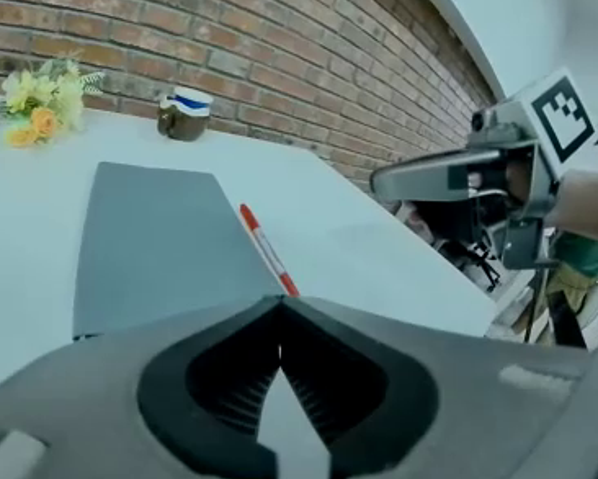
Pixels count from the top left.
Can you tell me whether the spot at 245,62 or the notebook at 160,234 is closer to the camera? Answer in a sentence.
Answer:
The notebook at 160,234 is in front.
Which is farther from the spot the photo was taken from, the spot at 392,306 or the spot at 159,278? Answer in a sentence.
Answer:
I think the spot at 392,306.
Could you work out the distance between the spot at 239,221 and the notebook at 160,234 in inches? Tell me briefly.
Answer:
Best guess: 3.5 inches.
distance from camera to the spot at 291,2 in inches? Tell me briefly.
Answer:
Roughly 18.2 inches from the viewpoint.
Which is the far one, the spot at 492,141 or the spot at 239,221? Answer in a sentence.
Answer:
The spot at 239,221, it's more distant.
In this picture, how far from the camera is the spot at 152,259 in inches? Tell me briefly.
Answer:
7.2 inches or so.
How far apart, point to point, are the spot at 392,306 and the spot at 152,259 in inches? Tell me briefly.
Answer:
Around 9.7 inches, point to point.
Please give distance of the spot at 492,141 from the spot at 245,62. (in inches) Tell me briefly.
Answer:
About 24.0 inches, straight-line.
